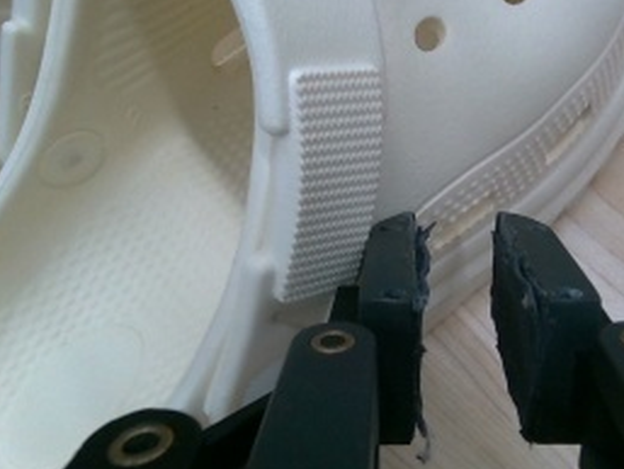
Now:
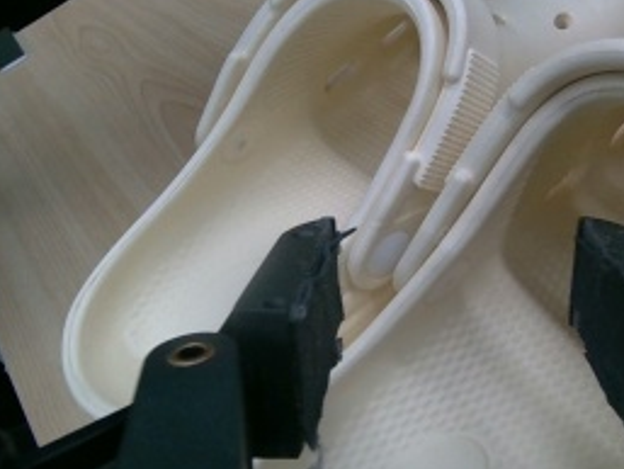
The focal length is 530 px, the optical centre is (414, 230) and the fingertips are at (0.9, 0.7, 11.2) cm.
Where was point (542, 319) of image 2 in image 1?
[215, 191]
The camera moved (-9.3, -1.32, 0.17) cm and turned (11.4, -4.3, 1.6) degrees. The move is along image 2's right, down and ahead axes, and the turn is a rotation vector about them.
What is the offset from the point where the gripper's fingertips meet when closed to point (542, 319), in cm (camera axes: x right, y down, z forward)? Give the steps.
Same point in image 1: (215, 191)
Lens distortion: small
With the camera's turn undone = (215, 191) rotated by (-11.4, 4.3, -1.6) degrees = (259, 302)
Disparity in x = 259 - 542 = -283 px
Pixels from centre = 259 - 414 = -155 px
Depth = (focal length * move right - pixels from centre * move ahead) / disparity = (530 * (-9.3) - (-155) * 0.17) / (-283) = (-4929 - (-26.35)) / (-283) = -4902.65 / (-283) = 17.3 cm
Right of the camera = (x - centre x) * depth / focal length = (542 - 414) * 17.3 / 530 = 4.2 cm
Down from the camera = (y - centre y) * depth / focal length = (319 - 230) * 17.3 / 530 = 2.9 cm
From the fingertips = (right, down, depth) - fingertips = (4.2, 2.9, 17.3) - (0.9, 0.7, 11.2) = (3.3, 2.2, 6.1) cm
If I closed now, would that point be between the fingertips? no
